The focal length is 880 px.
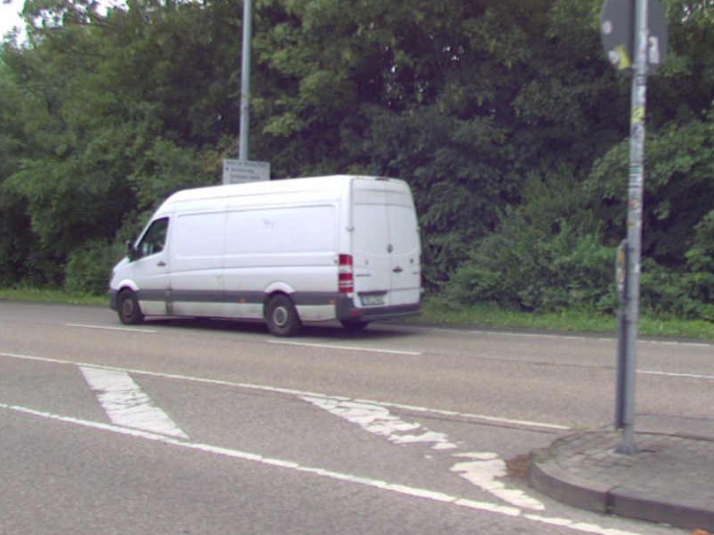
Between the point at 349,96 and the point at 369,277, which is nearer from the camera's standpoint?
the point at 369,277

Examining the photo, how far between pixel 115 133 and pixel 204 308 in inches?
403

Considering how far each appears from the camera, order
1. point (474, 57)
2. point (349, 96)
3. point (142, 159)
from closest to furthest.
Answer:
1. point (474, 57)
2. point (349, 96)
3. point (142, 159)

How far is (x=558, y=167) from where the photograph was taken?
18.5 metres

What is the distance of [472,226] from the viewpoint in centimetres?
1370

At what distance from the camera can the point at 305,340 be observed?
14339 mm

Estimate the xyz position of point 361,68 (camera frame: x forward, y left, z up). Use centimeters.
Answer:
(2021, -13, 447)

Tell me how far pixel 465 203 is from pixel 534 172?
16.9ft

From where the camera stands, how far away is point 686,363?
1045cm

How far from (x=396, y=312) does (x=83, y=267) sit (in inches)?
599

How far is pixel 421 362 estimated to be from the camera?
437 inches

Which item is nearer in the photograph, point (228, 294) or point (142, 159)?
point (228, 294)

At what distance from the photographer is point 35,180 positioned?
2545 centimetres

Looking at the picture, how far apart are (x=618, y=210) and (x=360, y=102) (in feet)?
25.3

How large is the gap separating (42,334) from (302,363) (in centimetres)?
694

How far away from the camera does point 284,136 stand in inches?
882

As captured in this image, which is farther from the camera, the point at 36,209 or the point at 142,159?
the point at 36,209

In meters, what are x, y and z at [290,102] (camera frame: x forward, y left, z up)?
(20.66, 1.53, 3.76)

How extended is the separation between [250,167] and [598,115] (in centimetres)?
826

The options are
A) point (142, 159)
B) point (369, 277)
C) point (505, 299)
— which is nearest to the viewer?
point (369, 277)

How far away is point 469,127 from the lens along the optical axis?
1705 cm

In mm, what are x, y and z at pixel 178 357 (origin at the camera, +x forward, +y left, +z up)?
(12305, 2407, -1190)

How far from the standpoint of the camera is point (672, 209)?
17.3 meters
